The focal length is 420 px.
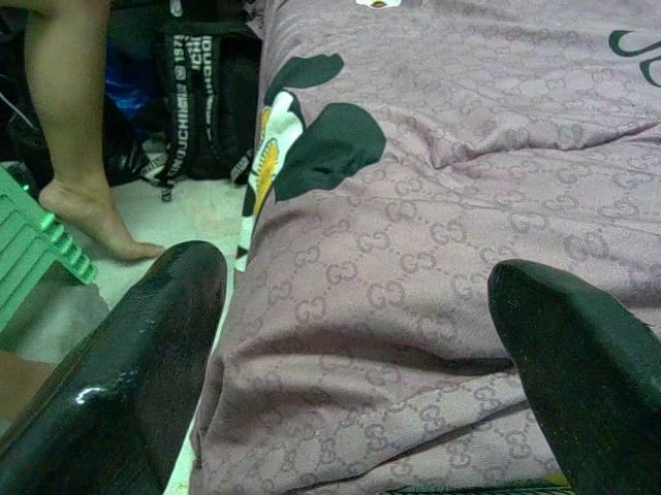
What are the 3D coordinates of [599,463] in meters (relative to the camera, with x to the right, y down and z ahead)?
(0.041, 0.033, 0.064)

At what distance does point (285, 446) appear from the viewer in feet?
0.651

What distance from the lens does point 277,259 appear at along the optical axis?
247 mm

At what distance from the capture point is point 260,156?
1.378 ft

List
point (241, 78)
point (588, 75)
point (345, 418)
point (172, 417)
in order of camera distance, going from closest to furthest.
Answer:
1. point (172, 417)
2. point (345, 418)
3. point (588, 75)
4. point (241, 78)

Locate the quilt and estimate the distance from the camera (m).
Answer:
(434,259), 0.183 m

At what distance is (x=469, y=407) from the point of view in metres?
0.168

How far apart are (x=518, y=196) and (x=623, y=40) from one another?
0.262m

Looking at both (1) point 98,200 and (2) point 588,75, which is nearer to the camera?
(2) point 588,75

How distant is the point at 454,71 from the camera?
38.5cm

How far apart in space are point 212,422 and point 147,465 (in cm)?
19.7

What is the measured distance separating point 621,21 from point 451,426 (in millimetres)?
455

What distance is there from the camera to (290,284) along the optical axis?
21.4cm

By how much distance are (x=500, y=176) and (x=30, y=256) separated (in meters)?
0.792

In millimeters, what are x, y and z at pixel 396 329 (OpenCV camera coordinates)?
(28, 36, 180)

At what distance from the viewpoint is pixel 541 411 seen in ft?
0.262

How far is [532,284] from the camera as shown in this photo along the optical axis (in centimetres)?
8.4

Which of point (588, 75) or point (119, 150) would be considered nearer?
point (588, 75)
